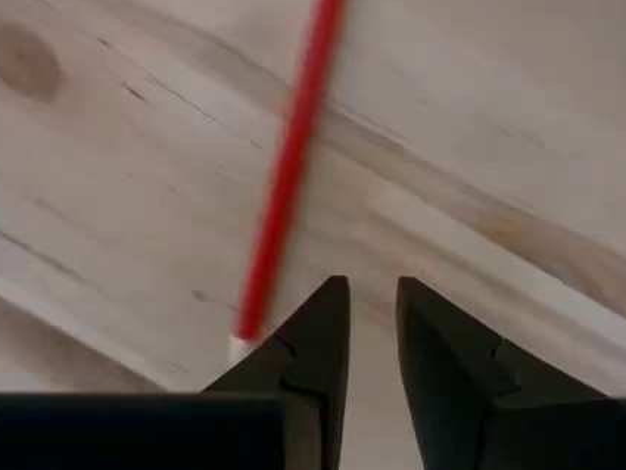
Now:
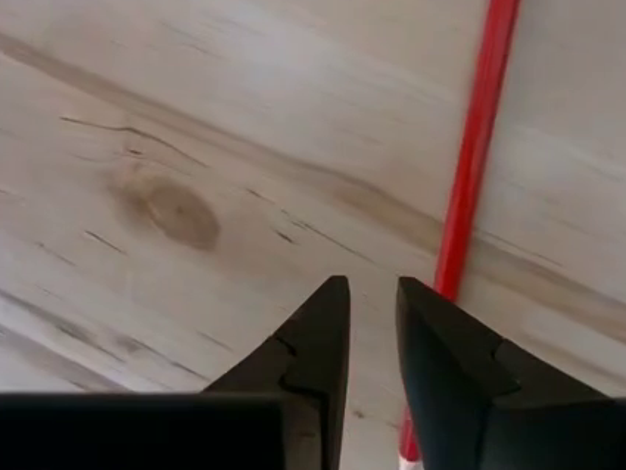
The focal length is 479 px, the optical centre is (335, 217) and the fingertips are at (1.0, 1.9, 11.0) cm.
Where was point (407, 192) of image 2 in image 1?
[260, 53]
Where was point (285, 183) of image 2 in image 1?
[137, 34]
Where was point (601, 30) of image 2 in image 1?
out of view
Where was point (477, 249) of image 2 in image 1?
[327, 118]
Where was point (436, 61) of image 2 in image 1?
out of view
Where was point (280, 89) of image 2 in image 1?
out of view
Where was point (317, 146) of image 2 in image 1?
out of view
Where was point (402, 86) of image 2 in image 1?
out of view
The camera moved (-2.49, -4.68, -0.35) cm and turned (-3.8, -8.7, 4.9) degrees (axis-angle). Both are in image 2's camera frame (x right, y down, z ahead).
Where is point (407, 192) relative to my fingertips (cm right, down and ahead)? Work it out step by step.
In image 1: (260, 53)
Lens distortion: small
Without the rotation = (260, 53) rotated by (3.8, 8.7, -4.9) degrees = (317, 23)
Disparity in y = 23 − 192 = -169 px
Pixels from centre = 23 − 217 = -194 px
Depth = (focal length × move down − pixels from centre × move ahead) ÷ disparity = (479 × (-4.68) − (-194) × (-0.35)) ÷ (-169) = (-2241.72 − 67.9) ÷ (-169) = -2309.62 ÷ (-169) = 13.7 cm
Right of the camera = (x − centre x) × depth ÷ focal length = (407 − 335) × 13.7 ÷ 479 = 2.1 cm
Down from the camera = (y − centre y) × depth ÷ focal length = (192 − 217) × 13.7 ÷ 479 = -0.7 cm
Offset = (right, down, depth) − fingertips = (2.1, -0.7, 13.7) − (1.0, 1.9, 11.0) = (1.1, -2.6, 2.7) cm
Between the fingers? no
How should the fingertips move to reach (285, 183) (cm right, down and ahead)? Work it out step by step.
In image 1: (137, 34)
Lens distortion: small
Without the rotation = (137, 34) rotated by (3.8, 8.7, -4.9) degrees = (198, 22)
Disparity in y = 22 − 183 = -161 px
Pixels from centre = 22 − 217 = -195 px
Depth = (focal length × move down − pixels from centre × move ahead) ÷ disparity = (479 × (-4.68) − (-195) × (-0.35)) ÷ (-161) = (-2241.72 − 68.25) ÷ (-161) = -2309.97 ÷ (-161) = 14.3 cm
Right of the camera = (x − centre x) × depth ÷ focal length = (285 − 335) × 14.3 ÷ 479 = -1.5 cm
Down from the camera = (y − centre y) × depth ÷ focal length = (183 − 217) × 14.3 ÷ 479 = -1.0 cm
Offset = (right, down, depth) − fingertips = (-1.5, -1.0, 14.3) − (1.0, 1.9, 11.0) = (-2.5, -2.9, 3.3) cm
Between the fingers? no
